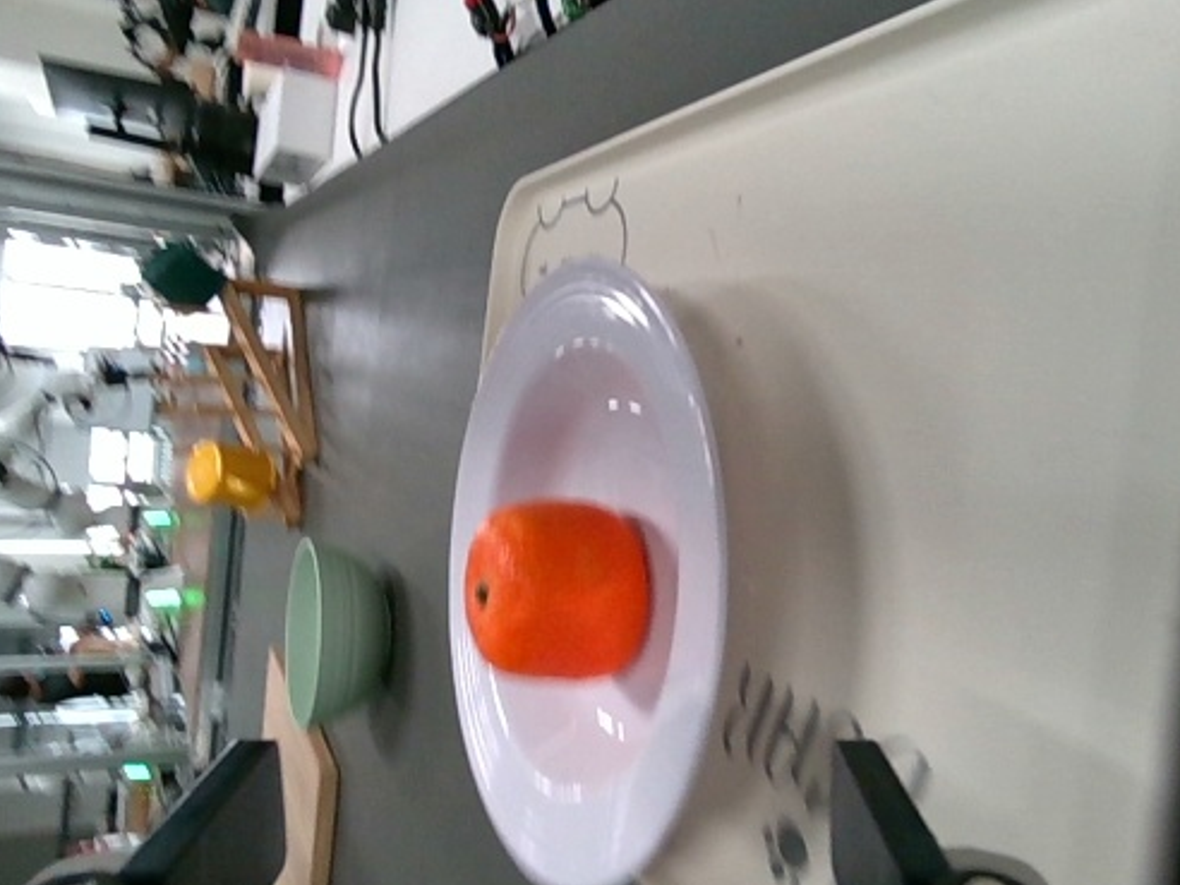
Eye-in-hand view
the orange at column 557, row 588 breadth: 6.7 cm
